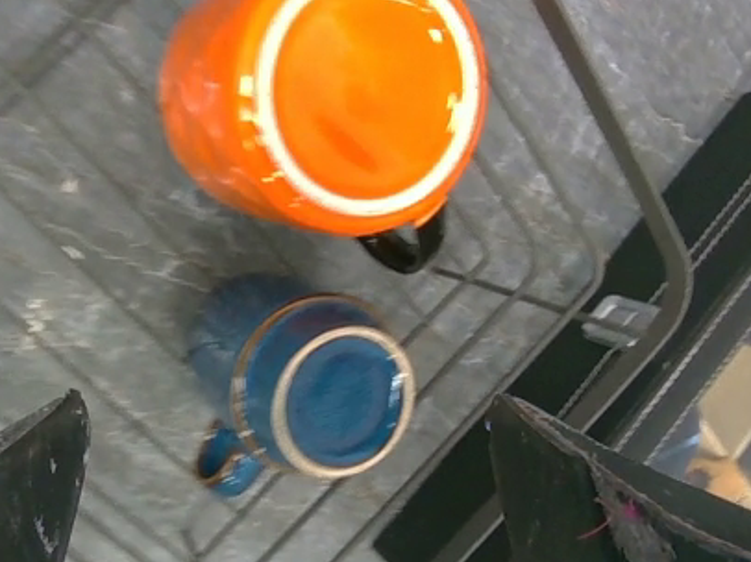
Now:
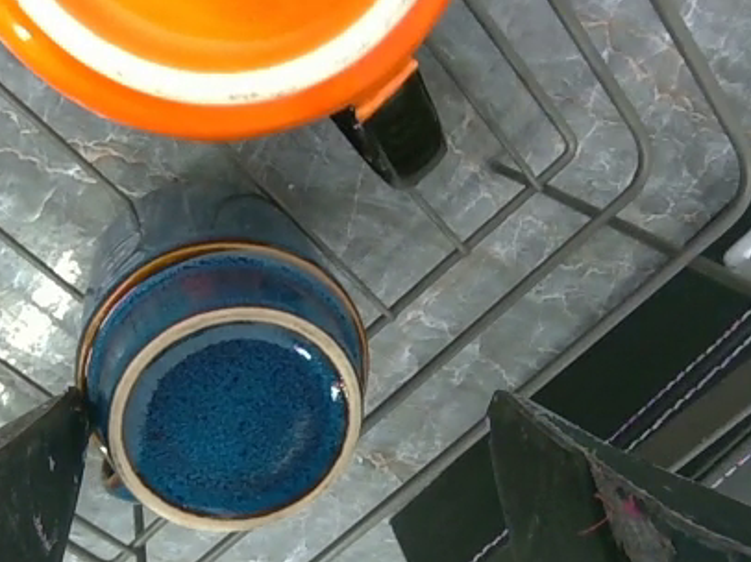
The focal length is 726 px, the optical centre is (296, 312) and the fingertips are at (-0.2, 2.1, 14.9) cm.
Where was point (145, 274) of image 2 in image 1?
[277, 317]
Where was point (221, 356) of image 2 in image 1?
[336, 358]
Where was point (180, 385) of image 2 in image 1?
[313, 377]
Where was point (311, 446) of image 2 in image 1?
[381, 419]
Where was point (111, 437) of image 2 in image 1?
[274, 414]
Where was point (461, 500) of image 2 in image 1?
[426, 515]
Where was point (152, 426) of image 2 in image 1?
[297, 404]
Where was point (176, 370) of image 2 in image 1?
[312, 367]
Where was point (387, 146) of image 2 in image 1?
[399, 251]
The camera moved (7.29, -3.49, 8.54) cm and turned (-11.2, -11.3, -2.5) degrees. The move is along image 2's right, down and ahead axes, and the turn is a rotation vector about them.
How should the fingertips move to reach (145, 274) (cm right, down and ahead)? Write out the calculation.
In image 1: (277, 317)
Lens distortion: small
Corrected for the turn = (277, 317) rotated by (11.2, 11.3, 2.5) degrees = (426, 174)
Shift in x = 426 - 145 = 281 px
Pixels from centre = 426 - 296 = 130 px
Depth = (focal length * move right - pixels from centre * move ahead) / shift = (726 * 7.29 - 130 * 8.54) / 281 = (5292.54 - 1110.2) / 281 = 4182.34 / 281 = 14.9 cm
Right of the camera = (x - centre x) * depth / focal length = (145 - 296) * 14.9 / 726 = -3.1 cm
Down from the camera = (y - centre y) * depth / focal length = (274 - 312) * 14.9 / 726 = -0.8 cm
From the fingertips = (right, down, depth) - fingertips = (-3.1, -0.8, 14.9) - (-0.2, 2.1, 14.9) = (-2.9, -2.9, 0.0) cm
Between the fingers? no
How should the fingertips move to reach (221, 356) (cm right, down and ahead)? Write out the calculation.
In image 1: (336, 358)
Lens distortion: small
Corrected for the turn = (336, 358) rotated by (11.2, 11.3, 2.5) degrees = (485, 219)
Shift in x = 485 - 221 = 264 px
Pixels from centre = 485 - 296 = 189 px
Depth = (focal length * move right - pixels from centre * move ahead) / shift = (726 * 7.29 - 189 * 8.54) / 264 = (5292.54 - 1614.06) / 264 = 3678.48 / 264 = 13.9 cm
Right of the camera = (x - centre x) * depth / focal length = (221 - 296) * 13.9 / 726 = -1.4 cm
Down from the camera = (y - centre y) * depth / focal length = (356 - 312) * 13.9 / 726 = 0.8 cm
From the fingertips = (right, down, depth) - fingertips = (-1.4, 0.8, 13.9) - (-0.2, 2.1, 14.9) = (-1.2, -1.3, -1.0) cm
Between the fingers? maybe
